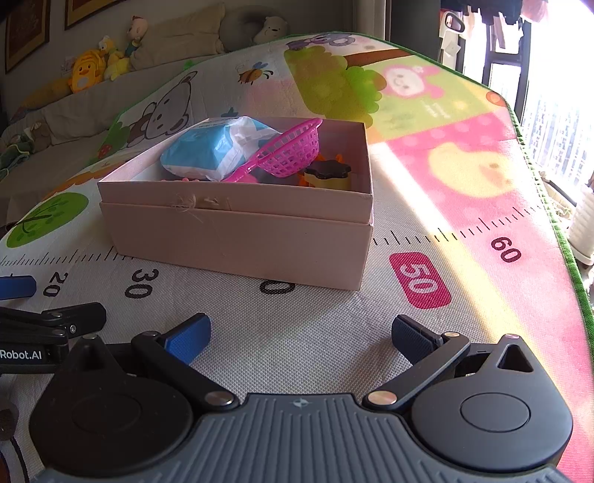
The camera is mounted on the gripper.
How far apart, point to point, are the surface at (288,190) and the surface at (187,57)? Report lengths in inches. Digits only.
49.0
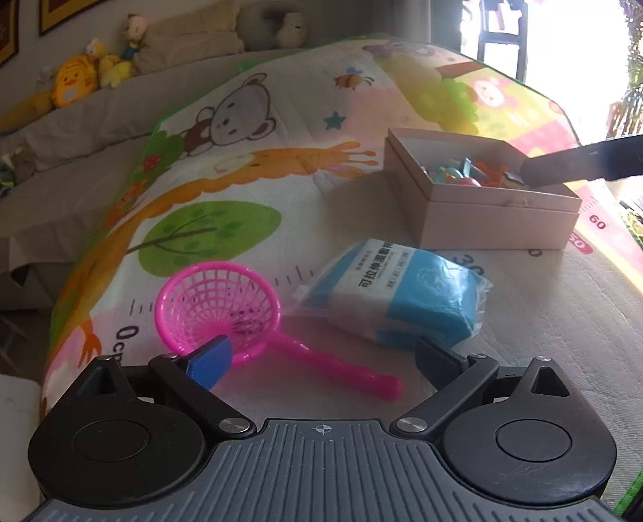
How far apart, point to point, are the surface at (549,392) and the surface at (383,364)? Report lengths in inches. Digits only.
4.9
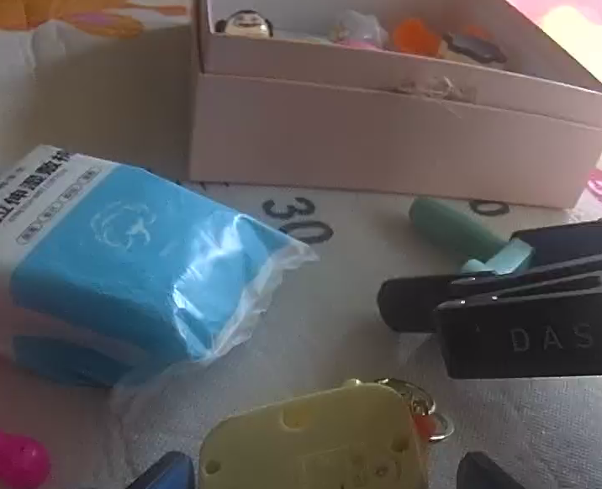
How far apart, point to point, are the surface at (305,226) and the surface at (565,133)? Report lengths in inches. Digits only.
5.3
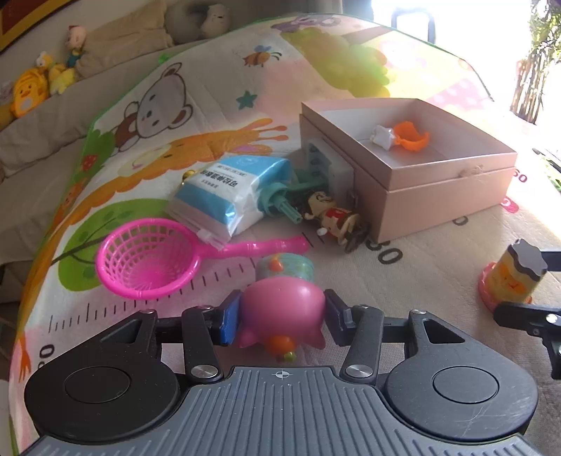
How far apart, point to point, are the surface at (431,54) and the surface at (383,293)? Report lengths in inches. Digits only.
22.5
